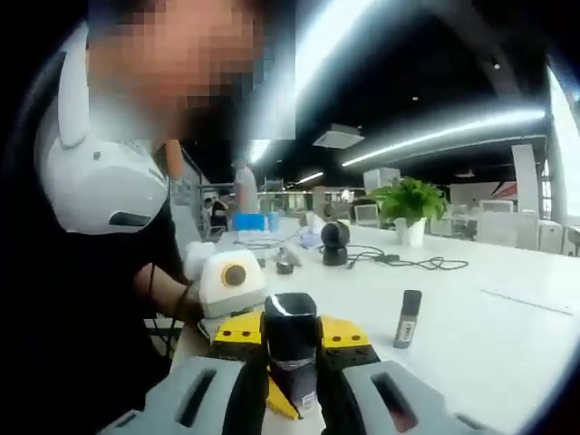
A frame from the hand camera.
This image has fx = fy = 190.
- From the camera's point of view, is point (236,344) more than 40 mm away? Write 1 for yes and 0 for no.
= 1
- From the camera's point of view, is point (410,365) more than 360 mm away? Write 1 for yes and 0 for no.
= 0
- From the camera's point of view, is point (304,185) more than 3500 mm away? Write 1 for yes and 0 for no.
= 1
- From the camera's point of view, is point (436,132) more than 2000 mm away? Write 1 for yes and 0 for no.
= 1
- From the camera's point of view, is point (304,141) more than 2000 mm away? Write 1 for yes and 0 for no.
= 1
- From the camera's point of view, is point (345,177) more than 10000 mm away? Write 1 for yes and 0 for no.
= 0
